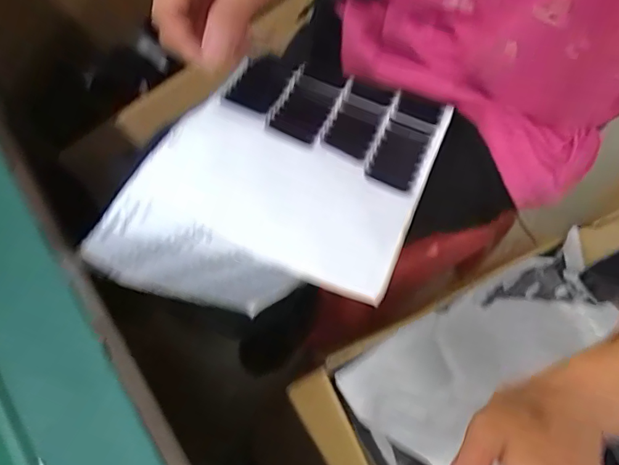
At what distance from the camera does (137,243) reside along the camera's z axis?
318 millimetres

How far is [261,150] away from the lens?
1.126ft

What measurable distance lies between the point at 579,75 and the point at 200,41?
25.5 cm

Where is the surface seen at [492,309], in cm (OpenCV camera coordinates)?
(24.3, 10.3, 62.8)

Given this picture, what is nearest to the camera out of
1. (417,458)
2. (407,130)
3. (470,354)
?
(407,130)

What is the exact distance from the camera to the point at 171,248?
32.6cm

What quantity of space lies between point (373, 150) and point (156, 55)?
2.702 ft

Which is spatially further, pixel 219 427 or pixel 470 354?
pixel 219 427

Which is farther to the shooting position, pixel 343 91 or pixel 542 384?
pixel 343 91

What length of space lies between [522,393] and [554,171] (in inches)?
8.91

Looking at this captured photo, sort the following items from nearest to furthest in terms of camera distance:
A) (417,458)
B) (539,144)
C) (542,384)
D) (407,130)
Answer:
(542,384) < (407,130) < (539,144) < (417,458)

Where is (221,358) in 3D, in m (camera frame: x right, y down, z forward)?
(-0.141, 0.202, 0.759)

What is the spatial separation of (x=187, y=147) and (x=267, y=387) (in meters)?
0.525

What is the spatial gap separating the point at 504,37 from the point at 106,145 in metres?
0.545

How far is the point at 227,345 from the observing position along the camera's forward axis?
2.532 ft

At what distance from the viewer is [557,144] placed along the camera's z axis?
0.423 meters

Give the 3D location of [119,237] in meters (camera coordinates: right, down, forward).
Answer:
(-0.122, 0.003, 0.310)

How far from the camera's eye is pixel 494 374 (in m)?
0.604

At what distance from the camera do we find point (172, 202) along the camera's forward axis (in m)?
0.320

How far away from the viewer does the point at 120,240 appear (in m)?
0.312

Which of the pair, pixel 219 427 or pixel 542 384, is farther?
pixel 219 427

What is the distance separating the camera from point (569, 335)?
0.604 meters

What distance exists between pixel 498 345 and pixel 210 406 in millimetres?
429
